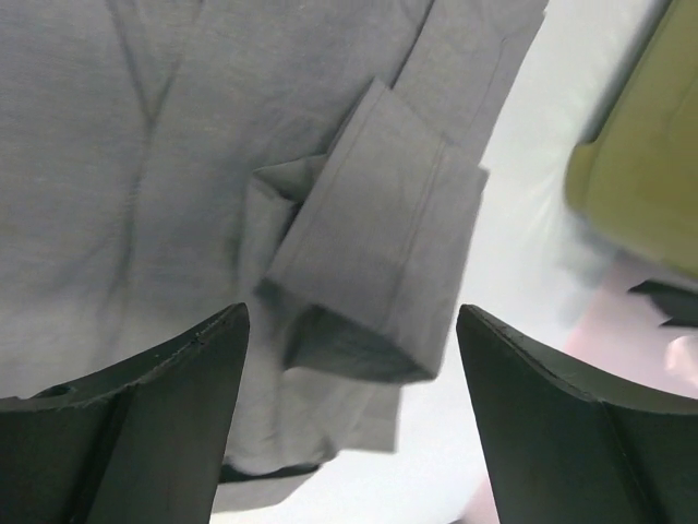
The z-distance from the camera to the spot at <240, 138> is 17.9 centimetres.
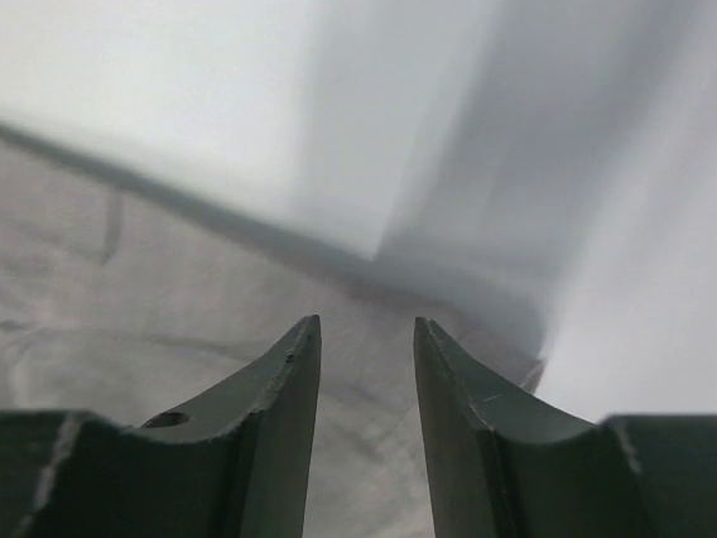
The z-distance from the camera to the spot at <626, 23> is 14.7 centimetres.
